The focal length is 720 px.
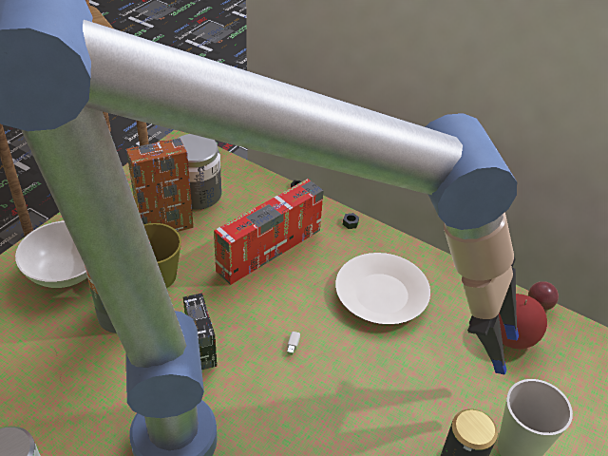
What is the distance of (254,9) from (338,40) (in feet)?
0.68

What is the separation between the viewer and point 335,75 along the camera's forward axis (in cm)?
147.7

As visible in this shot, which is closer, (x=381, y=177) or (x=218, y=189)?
(x=381, y=177)

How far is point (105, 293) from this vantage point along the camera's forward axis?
698 millimetres

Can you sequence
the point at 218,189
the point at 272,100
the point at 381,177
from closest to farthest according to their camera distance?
the point at 272,100, the point at 381,177, the point at 218,189

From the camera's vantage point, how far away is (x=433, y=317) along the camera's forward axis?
112.9 centimetres

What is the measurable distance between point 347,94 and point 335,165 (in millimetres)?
851

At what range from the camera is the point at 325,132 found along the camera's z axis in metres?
0.64

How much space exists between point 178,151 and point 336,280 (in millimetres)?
323

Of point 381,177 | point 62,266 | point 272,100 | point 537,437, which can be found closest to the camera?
point 272,100

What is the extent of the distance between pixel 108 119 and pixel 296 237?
1.46 meters

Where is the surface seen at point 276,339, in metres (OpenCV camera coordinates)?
(-0.041, 0.168, 1.084)

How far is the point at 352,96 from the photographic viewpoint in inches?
58.41

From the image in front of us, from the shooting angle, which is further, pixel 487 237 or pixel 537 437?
pixel 537 437

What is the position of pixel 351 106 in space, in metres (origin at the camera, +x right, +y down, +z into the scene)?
(0.043, -0.112, 0.665)

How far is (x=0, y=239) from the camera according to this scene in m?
2.10

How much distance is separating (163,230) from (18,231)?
1.16 m

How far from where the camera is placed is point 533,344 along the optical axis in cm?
106.1

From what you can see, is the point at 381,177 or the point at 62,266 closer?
the point at 381,177

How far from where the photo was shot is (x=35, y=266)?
3.780 ft

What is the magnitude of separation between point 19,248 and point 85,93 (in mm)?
686

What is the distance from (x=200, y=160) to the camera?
1.21m

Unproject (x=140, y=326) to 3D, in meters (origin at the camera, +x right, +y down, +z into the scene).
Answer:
(-0.166, 0.100, 0.732)
